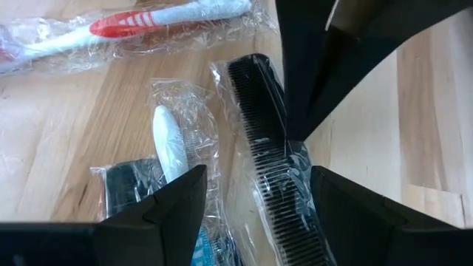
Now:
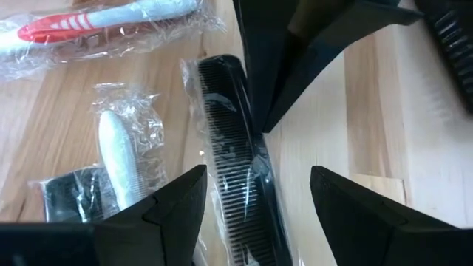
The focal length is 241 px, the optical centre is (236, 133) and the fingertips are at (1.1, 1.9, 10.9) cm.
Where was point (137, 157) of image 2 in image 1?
[189, 151]
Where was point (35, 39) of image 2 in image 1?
[105, 34]
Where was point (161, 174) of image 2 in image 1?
[215, 171]
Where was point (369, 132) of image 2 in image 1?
[423, 142]
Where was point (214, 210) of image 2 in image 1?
[259, 211]
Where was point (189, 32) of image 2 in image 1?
[243, 32]
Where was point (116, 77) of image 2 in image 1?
[172, 73]
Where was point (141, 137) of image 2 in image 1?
[193, 133]
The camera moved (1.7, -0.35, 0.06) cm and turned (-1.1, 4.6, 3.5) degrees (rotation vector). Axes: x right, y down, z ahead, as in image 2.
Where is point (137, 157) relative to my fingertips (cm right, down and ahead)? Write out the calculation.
Same point in image 1: (189, 151)
Lens distortion: small
Corrected for the turn = (189, 151) rotated by (1.1, -4.6, -3.5) degrees = (170, 150)
Disparity in x = 170 - 137 = 33 px
Pixels from centre = 170 - 236 = -66 px
Depth = (focal length * move right - pixels from centre * move ahead) / disparity = (241 * 1.7 - (-66) * 0.06) / 33 = (409.7 - (-3.96)) / 33 = 413.66 / 33 = 12.5 cm
Right of the camera = (x - centre x) * depth / focal length = (137 - 236) * 12.5 / 241 = -5.1 cm
Down from the camera = (y - centre y) * depth / focal length = (157 - 133) * 12.5 / 241 = 1.2 cm
From the fingertips = (right, down, depth) - fingertips = (-5.1, 1.2, 12.5) - (1.1, 1.9, 10.9) = (-6.2, -0.7, 1.6) cm
Would the fingertips close on that exact spot? no
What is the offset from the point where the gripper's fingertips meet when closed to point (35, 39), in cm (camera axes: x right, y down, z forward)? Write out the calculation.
Same point in image 1: (105, 34)
Lens distortion: small
Corrected for the turn = (105, 34) rotated by (1.1, -4.6, -3.5) degrees = (71, 33)
Disparity in x = 71 - 35 = 36 px
Pixels from centre = 71 - 236 = -165 px
Depth = (focal length * move right - pixels from centre * move ahead) / disparity = (241 * 1.7 - (-165) * 0.06) / 36 = (409.7 - (-9.9)) / 36 = 419.6 / 36 = 11.7 cm
Right of the camera = (x - centre x) * depth / focal length = (35 - 236) * 11.7 / 241 = -9.8 cm
Down from the camera = (y - centre y) * depth / focal length = (39 - 133) * 11.7 / 241 = -4.6 cm
From the fingertips = (right, down, depth) - fingertips = (-9.8, -4.6, 11.7) - (1.1, 1.9, 10.9) = (-10.9, -6.5, 0.8) cm
Would the fingertips close on that exact spot? no
